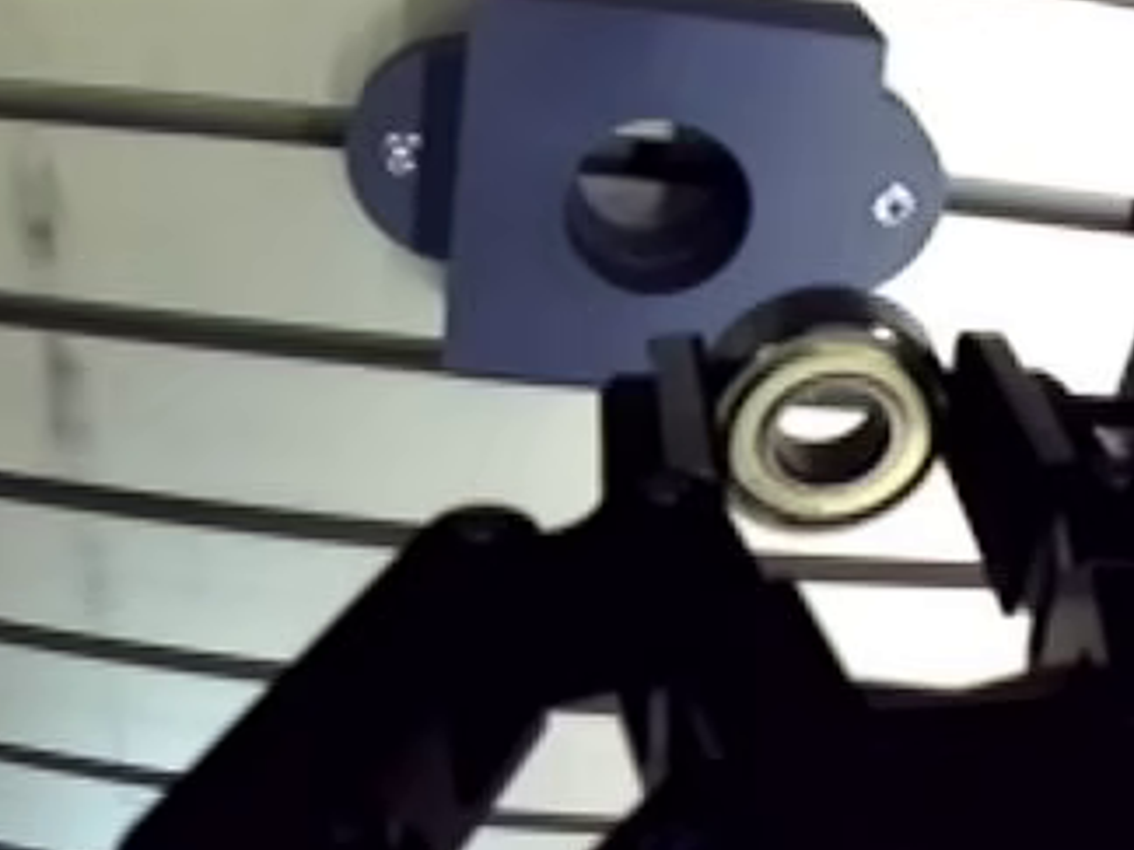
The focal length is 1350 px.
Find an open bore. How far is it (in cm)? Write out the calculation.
Location: (659, 211)
Opposite edges: (565, 208), (747, 208)
Size in pixels = 747 - 565 = 182 px
Physical size ~ 3.4 cm
Depth = focal length * physical size / size in pixels = 1350 * 3.4 / 182 = 25.2 cm
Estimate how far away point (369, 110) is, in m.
0.25
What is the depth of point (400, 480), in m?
0.30
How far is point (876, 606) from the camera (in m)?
0.32
